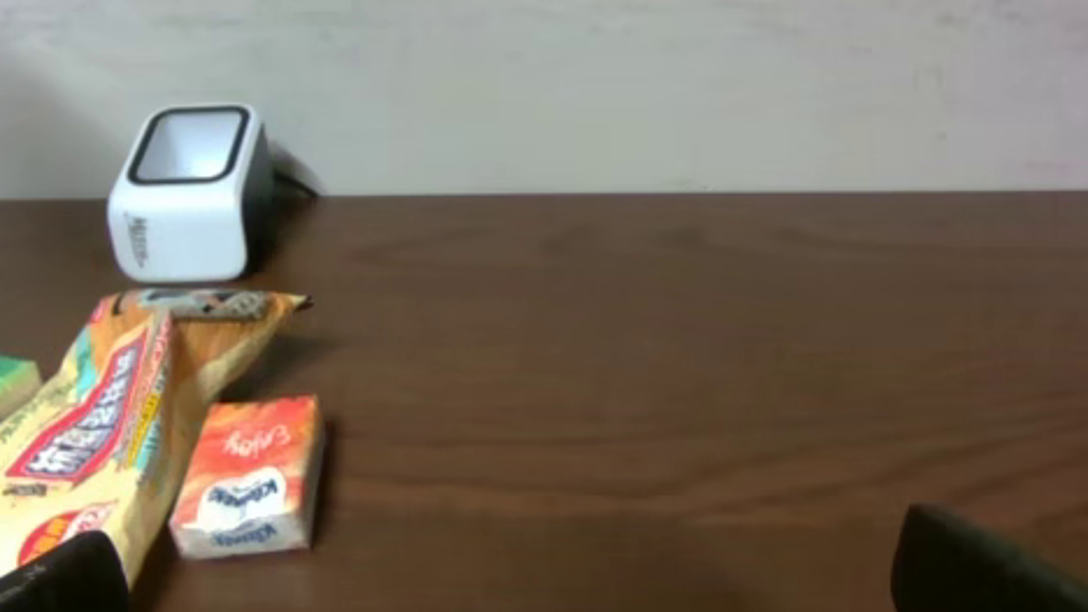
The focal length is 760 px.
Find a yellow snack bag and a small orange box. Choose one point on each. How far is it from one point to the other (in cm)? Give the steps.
Yellow snack bag: pixel (73, 471), depth ≈ 30.1 cm
Small orange box: pixel (245, 513), depth ≈ 28.8 cm
Gap in the image plane ≈ 7.5 cm
Depth gap = 30.1 - 28.8 = 1.3 cm
Distance = √(gap in the image plane² + depth gap²) = √(7.5² + 1.3²) = 7.6 cm
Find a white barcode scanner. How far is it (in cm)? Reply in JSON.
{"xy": [191, 191], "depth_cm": 47.6}
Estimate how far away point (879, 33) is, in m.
0.531
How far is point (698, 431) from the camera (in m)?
0.357
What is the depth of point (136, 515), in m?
0.278
